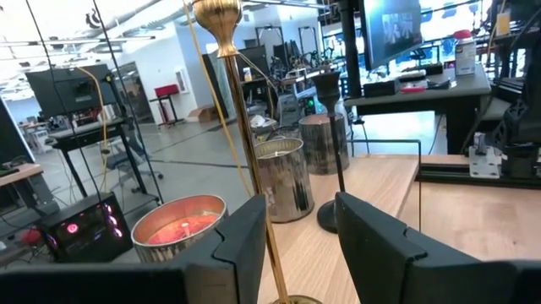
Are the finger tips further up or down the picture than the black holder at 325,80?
The finger tips are further down in the picture.
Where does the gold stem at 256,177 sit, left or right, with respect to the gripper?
Left, judging by the image.
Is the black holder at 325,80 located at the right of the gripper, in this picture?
Yes
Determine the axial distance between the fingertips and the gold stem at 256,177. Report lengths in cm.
Estimated 4.6 centimetres.
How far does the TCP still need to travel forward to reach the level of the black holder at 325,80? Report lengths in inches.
Around 7.3 inches to go.
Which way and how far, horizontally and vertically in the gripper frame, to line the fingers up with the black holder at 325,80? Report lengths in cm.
It's 4.2 centimetres right and 3.2 centimetres up in the gripper's frame.
